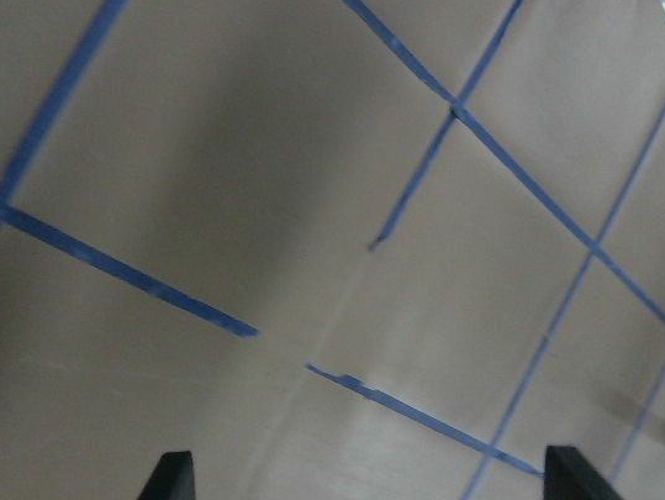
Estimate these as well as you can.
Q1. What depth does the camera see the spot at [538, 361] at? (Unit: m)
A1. 0.564 m

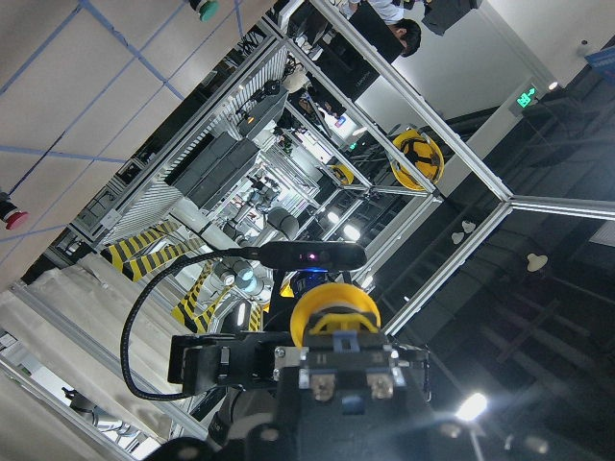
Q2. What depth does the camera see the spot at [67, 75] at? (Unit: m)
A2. 0.657 m

